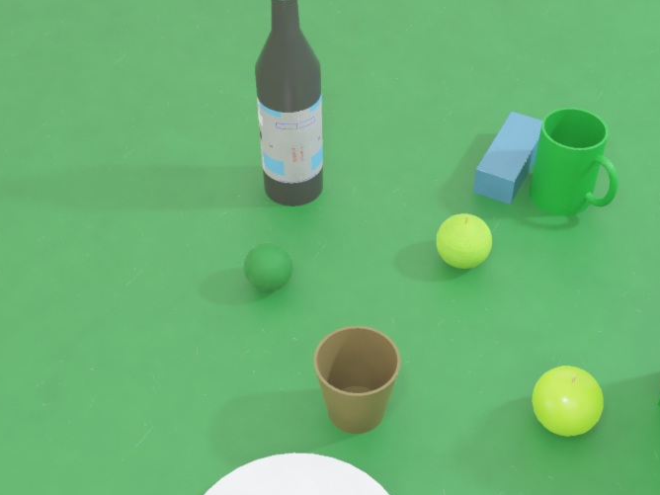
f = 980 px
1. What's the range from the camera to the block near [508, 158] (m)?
1.231 m
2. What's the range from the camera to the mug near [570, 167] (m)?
1.159 m
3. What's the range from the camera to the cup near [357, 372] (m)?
1.026 m
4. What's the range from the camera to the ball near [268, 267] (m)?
1.096 m
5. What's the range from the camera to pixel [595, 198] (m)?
1.195 m
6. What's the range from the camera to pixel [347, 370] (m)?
1.021 m
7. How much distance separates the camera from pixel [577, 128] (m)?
1.209 m
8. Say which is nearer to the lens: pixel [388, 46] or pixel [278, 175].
pixel [278, 175]
